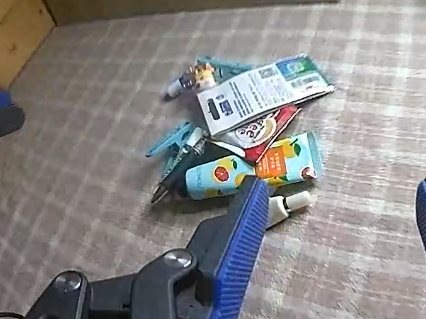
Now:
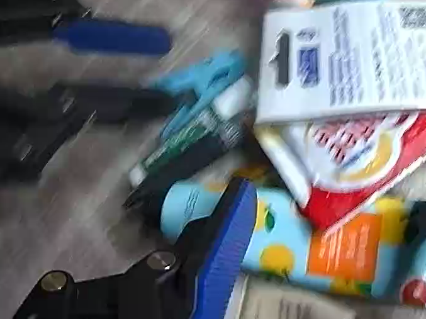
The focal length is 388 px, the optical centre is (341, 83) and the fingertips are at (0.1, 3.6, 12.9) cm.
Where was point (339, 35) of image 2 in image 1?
[235, 91]
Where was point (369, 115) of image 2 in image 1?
[258, 117]
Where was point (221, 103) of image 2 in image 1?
[190, 142]
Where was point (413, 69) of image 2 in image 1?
[272, 93]
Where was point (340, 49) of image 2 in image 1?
[237, 97]
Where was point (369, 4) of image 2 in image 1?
[243, 75]
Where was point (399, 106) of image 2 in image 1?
[270, 109]
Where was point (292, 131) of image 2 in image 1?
[228, 134]
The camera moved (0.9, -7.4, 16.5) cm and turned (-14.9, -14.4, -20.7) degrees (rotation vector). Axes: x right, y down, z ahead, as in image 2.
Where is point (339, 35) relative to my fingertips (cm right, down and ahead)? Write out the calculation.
Match in image 1: (235, 91)
Lens distortion: small
Corrected for the turn = (235, 91) rotated by (14.9, 14.4, 20.7) degrees = (354, -30)
Parallax in y = -30 - 35 = -65 px
Pixels from centre = -30 - 83 = -113 px
Depth = (focal length * move down - pixels from centre * move ahead) / parallax = (388 * (-7.4) - (-113) * 16.5) / (-65) = (-2871.2 - (-1864.5)) / (-65) = -1006.7 / (-65) = 15.5 cm
Right of the camera = (x - centre x) * depth / focal length = (339 - 341) * 15.5 / 388 = -0.1 cm
Down from the camera = (y - centre y) * depth / focal length = (35 - 83) * 15.5 / 388 = -1.9 cm
Offset = (right, down, depth) - fingertips = (-0.1, -1.9, 15.5) - (0.1, 3.6, 12.9) = (-0.2, -5.5, 2.6) cm
Would the fingertips close on that exact spot? no
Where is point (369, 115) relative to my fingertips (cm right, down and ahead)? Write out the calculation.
Match in image 1: (258, 117)
Lens distortion: small
Corrected for the turn = (258, 117) rotated by (14.9, 14.4, 20.7) degrees = (366, 3)
Parallax in y = 3 - 115 = -112 px
Pixels from centre = 3 - 83 = -80 px
Depth = (focal length * move down - pixels from centre * move ahead) / parallax = (388 * (-7.4) - (-80) * 16.5) / (-112) = (-2871.2 - (-1320)) / (-112) = -1551.2 / (-112) = 13.8 cm
Right of the camera = (x - centre x) * depth / focal length = (369 - 341) * 13.8 / 388 = 1.0 cm
Down from the camera = (y - centre y) * depth / focal length = (115 - 83) * 13.8 / 388 = 1.1 cm
Offset = (right, down, depth) - fingertips = (1.0, 1.1, 13.8) - (0.1, 3.6, 12.9) = (0.9, -2.5, 0.9) cm
Would the fingertips close on that exact spot? no
